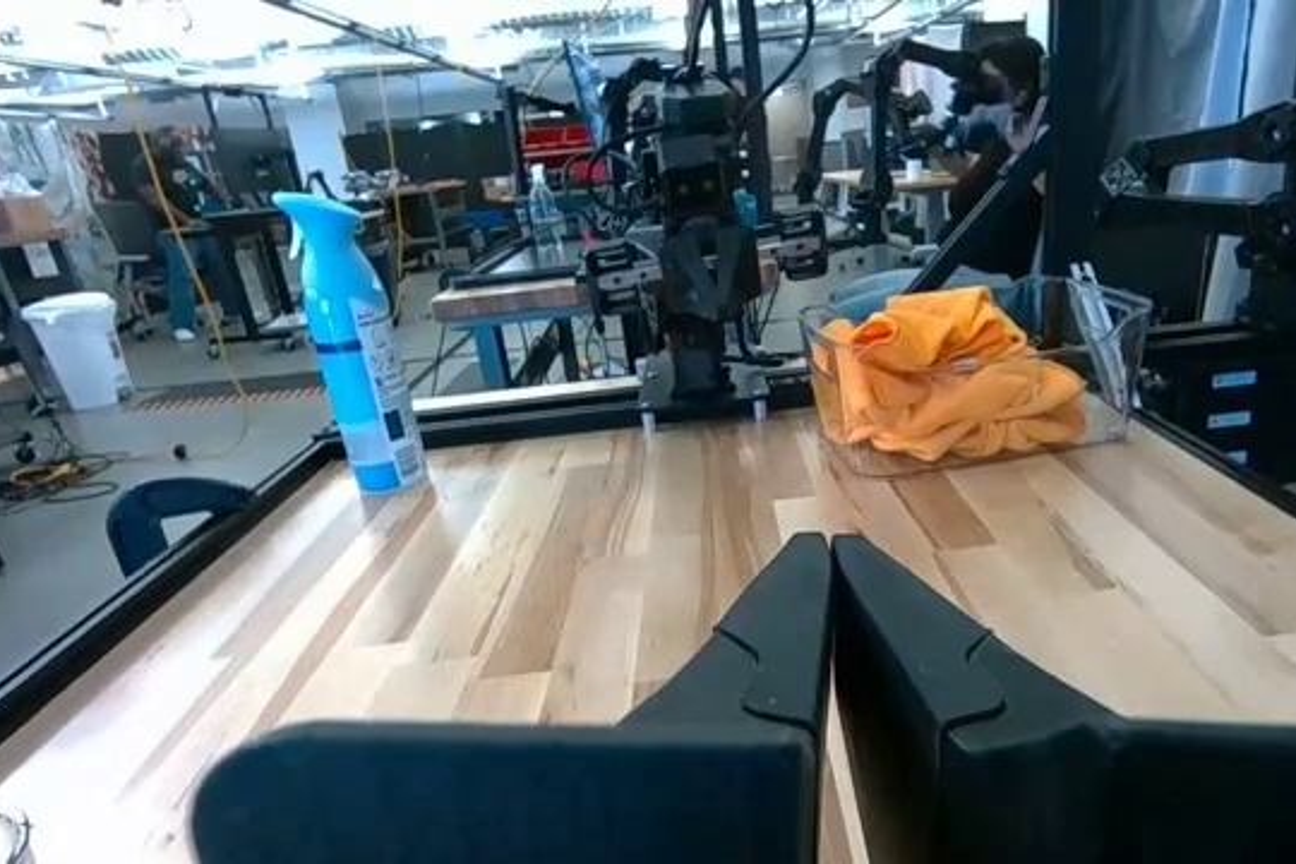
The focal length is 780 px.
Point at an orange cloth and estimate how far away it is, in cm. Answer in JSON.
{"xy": [946, 387], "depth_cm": 58.5}
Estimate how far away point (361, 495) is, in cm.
65.9
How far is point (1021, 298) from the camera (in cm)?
73.3
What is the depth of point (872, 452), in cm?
64.3
